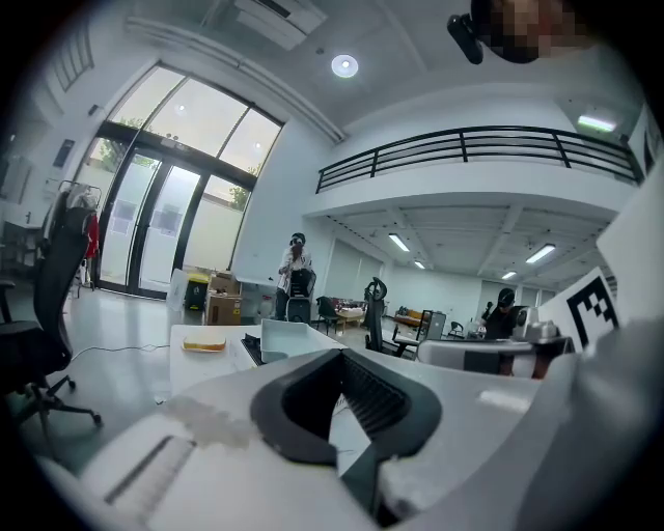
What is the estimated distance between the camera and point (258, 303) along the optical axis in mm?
2640

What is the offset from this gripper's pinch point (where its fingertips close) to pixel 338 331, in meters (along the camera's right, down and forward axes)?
(0.091, 1.530, 3.480)

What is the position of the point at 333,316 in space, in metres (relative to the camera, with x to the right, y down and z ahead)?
(-0.024, 1.179, 3.488)

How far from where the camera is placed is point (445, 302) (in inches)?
183.48

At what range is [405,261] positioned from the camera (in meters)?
5.592

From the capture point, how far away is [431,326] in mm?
2963

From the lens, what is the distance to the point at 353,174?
2982 mm

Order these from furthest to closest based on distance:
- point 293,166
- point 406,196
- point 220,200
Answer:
point 293,166 > point 220,200 > point 406,196

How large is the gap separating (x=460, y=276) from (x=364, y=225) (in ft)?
12.565

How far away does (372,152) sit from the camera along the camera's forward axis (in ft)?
8.931

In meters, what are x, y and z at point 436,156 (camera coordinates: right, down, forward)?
(1.558, -1.687, 1.855)

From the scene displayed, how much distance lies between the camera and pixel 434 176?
5.560 feet

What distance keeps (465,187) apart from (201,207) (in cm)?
408.9

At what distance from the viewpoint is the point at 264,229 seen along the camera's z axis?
2940mm

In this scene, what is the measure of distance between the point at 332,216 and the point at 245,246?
7.356ft

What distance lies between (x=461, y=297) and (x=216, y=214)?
7.074 metres

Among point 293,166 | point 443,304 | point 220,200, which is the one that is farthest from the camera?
point 443,304

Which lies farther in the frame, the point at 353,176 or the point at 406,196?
the point at 353,176

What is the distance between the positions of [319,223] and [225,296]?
8.840 feet

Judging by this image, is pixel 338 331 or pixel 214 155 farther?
pixel 338 331

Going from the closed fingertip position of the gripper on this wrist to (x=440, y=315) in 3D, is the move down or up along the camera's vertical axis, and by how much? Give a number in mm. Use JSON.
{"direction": "down", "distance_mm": 1052}

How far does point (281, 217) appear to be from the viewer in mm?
3175

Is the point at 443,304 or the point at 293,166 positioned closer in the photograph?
the point at 293,166

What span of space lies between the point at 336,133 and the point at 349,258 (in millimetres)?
3670

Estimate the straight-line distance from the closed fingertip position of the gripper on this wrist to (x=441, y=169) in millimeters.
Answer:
2459

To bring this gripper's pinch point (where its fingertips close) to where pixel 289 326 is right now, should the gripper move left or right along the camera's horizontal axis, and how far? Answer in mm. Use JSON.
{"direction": "left", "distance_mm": 167}

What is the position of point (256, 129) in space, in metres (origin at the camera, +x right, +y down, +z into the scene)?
(-1.748, -3.078, 2.626)
